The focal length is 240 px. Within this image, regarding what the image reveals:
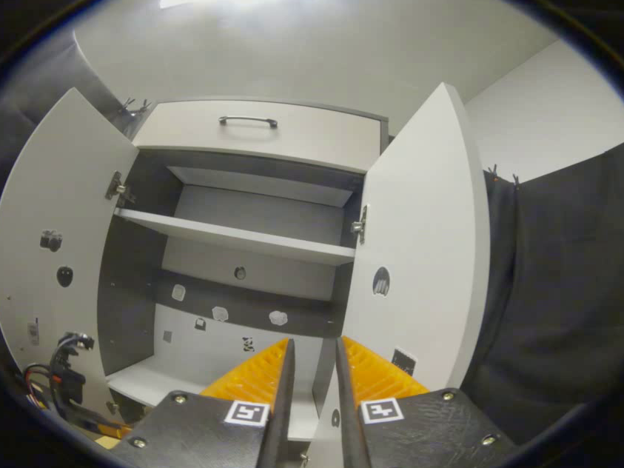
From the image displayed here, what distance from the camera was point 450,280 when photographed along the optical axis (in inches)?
5.22

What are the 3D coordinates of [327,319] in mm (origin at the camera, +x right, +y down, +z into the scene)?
(42, 259, 597)

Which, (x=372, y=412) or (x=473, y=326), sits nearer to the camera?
(x=372, y=412)

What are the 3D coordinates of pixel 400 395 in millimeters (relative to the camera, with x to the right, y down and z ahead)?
(38, 77, 74)

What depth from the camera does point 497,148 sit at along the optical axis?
108.3 centimetres

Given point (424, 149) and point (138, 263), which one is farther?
point (138, 263)

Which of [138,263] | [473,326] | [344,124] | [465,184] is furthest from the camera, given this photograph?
[138,263]

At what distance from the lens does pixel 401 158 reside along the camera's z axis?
0.826 ft

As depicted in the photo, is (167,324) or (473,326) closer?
(473,326)

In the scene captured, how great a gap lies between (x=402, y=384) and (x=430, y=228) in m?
0.134

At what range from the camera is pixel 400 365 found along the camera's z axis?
0.156 meters

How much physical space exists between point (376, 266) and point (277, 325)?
0.432 m

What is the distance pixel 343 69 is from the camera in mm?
1319

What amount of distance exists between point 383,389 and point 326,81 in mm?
1975

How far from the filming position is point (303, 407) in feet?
1.547

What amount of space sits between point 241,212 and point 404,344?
582 mm

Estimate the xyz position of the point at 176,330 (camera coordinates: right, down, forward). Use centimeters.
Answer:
(-39.7, 31.7, 56.2)

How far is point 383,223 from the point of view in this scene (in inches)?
11.02

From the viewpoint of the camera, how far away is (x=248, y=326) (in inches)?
23.13

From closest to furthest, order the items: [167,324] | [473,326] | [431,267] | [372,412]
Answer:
[372,412], [473,326], [431,267], [167,324]

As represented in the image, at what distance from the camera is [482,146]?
1223 millimetres

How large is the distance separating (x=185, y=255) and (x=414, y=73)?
6.215 ft

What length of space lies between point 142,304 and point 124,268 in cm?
15.2
